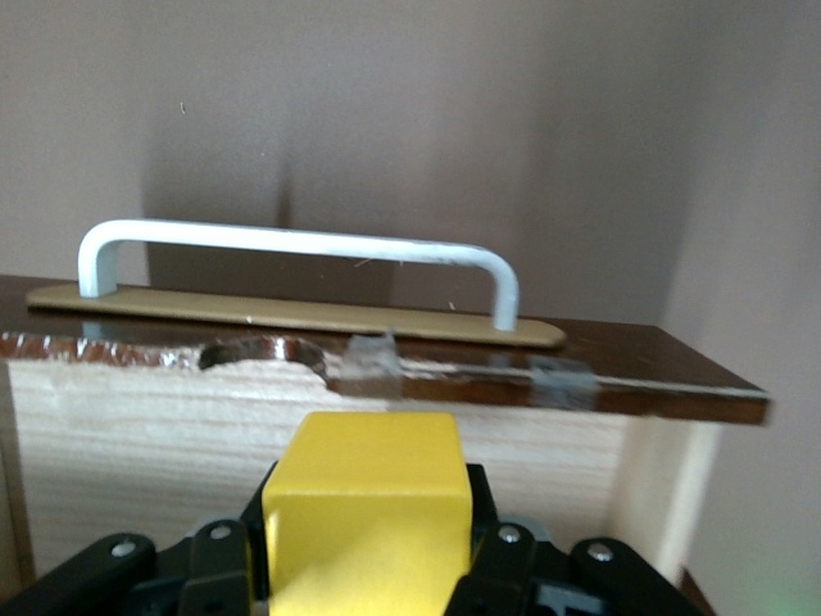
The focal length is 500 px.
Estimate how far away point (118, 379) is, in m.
0.236
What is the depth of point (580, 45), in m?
0.294
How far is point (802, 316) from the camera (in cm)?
33.9
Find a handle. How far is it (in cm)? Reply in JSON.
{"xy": [100, 243], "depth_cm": 18.7}
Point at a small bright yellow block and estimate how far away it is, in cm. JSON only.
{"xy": [366, 497], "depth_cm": 11.7}
